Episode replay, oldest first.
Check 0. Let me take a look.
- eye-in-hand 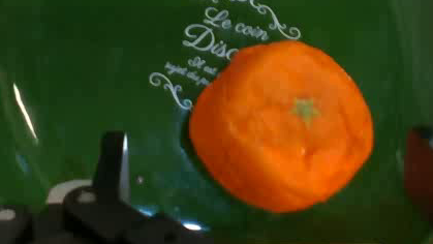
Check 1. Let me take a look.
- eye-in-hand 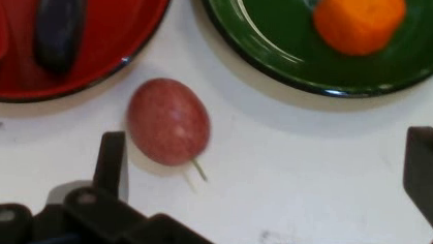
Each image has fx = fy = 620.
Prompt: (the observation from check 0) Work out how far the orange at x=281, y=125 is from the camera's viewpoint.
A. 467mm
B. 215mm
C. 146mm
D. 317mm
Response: B

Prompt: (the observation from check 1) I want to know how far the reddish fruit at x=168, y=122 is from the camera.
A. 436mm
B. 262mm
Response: A

